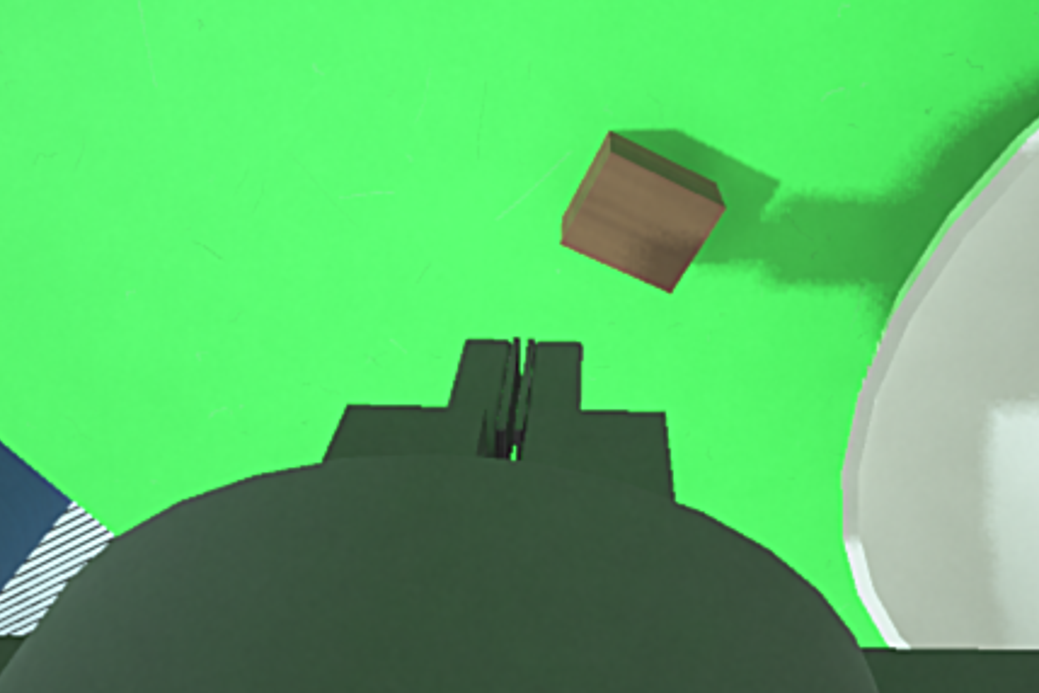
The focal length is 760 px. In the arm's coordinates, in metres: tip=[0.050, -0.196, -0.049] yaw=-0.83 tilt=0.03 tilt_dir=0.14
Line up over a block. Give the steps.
Block: pixel (640, 214)
Going straight down, the gripper lands at: (539, 242)
Offset right in the image ≈ 0.020 m
Offset up in the image ≈ 0.013 m
Image right, in the arm's axes = (cos(yaw), sin(yaw)) = (cos(-0.83), sin(-0.83)) = (0.675, -0.738)
Image up, in the arm's axes = (-sin(yaw), cos(yaw)) = (0.738, 0.675)
Move = offset right · image right + offset up · image up = 0.020 · (0.675, -0.738) + 0.013 · (0.738, 0.675) = (0.023, -0.006) m
New position = tip + move = (0.050, -0.196) + (0.023, -0.006) = (0.073, -0.202) m
Length of the move = √(0.023² + (-0.006)²) = 0.024 m
Lined up before moving (within 0.02 m)? 0.024 ≥ 0.02, so no
